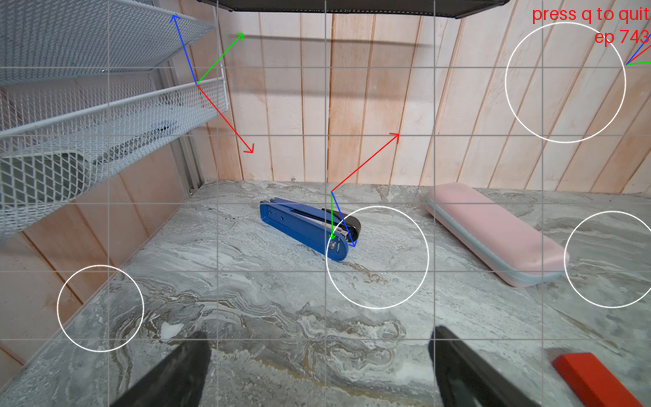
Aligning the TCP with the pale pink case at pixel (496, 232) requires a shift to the right.
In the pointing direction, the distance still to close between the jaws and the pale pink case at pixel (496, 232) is 167 mm.
